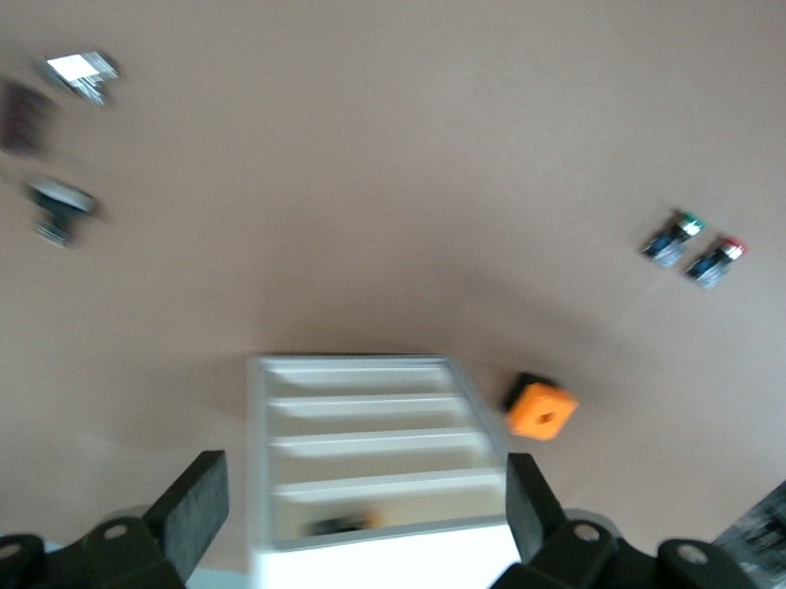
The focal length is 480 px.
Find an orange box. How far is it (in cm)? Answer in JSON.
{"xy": [542, 410], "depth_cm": 74.3}
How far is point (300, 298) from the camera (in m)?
0.624
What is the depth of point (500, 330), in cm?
72.4
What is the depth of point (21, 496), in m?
0.674
